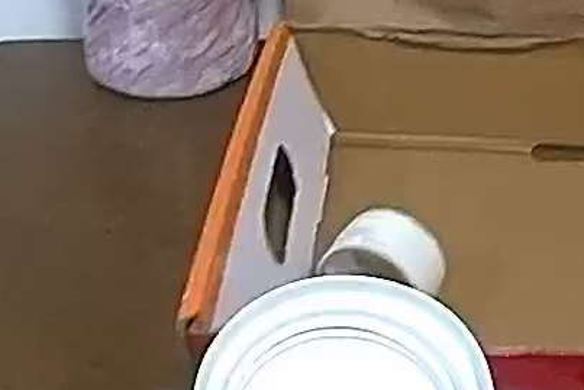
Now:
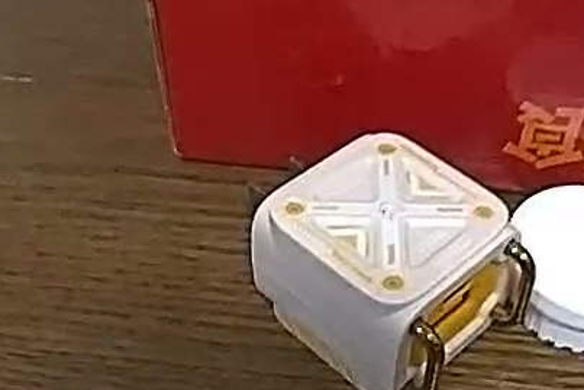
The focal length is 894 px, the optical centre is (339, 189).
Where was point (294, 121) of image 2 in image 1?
out of view
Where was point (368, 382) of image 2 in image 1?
out of view
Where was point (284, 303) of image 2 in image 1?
out of view
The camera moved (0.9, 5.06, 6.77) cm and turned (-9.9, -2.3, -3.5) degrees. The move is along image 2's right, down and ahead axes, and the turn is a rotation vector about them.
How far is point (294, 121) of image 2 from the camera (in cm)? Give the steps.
Same point in image 1: out of view, so can't triangulate
Depth by eye ≈ 21.9 cm
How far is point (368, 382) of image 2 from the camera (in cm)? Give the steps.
Same point in image 1: out of view, so can't triangulate
Depth by eye ≈ 18.1 cm
